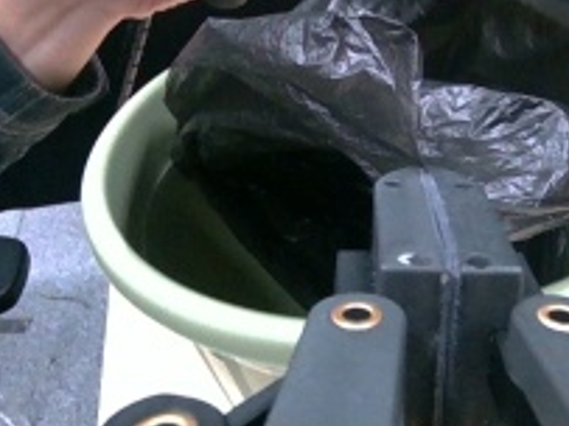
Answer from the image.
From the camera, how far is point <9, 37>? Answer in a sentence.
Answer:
Point <9, 37> is at a depth of 311 millimetres.
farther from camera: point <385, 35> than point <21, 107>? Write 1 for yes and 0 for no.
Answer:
0
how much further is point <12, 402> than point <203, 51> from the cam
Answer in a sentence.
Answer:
Along the depth axis, point <12, 402> lies beyond point <203, 51> by 1126 millimetres.
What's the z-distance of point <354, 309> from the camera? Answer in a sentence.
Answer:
Seen from the camera, point <354, 309> lies at a depth of 77 millimetres.
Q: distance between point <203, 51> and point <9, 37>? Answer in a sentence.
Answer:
The actual distance between point <203, 51> and point <9, 37> is close to 162 millimetres.
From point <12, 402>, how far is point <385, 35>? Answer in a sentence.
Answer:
The distance of point <12, 402> from point <385, 35> is about 1349 millimetres.
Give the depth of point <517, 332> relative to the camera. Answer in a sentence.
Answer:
Point <517, 332> sits 72 millimetres from the camera.
